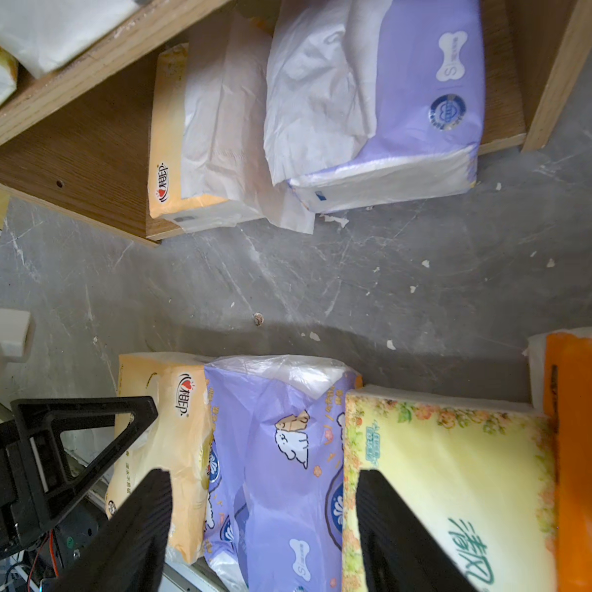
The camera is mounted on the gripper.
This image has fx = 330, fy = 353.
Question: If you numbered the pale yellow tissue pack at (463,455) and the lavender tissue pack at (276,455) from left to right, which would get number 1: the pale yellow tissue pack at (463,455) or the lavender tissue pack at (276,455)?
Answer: the lavender tissue pack

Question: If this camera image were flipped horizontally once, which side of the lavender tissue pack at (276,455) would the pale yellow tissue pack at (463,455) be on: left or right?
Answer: left

